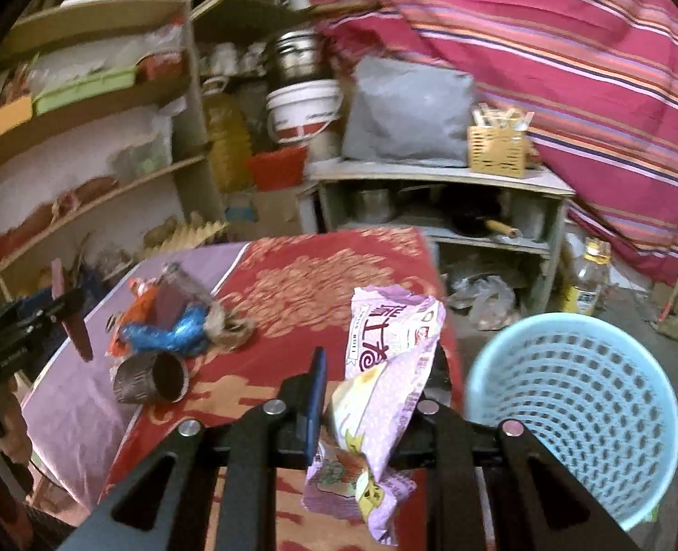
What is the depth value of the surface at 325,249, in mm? 499mm
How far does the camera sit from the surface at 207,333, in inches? 11.9in
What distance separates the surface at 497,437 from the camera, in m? 0.062m
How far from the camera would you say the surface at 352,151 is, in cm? 97.8cm
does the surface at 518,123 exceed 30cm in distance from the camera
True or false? true
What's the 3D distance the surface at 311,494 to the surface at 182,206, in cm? 119.0cm
